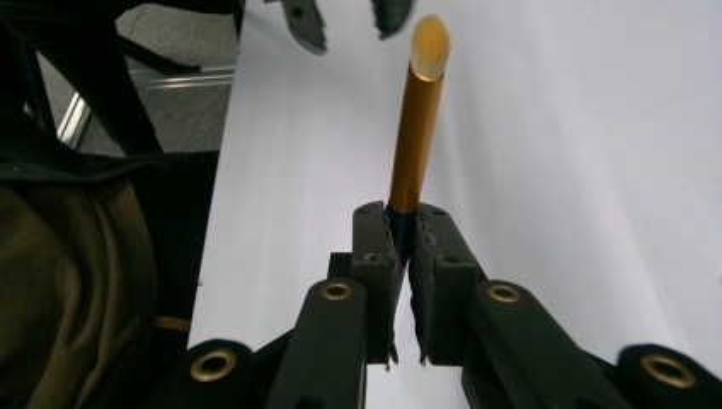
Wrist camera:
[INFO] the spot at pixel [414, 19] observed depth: 323 mm.
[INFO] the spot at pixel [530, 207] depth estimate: 231 mm.
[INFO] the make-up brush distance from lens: 79 mm.
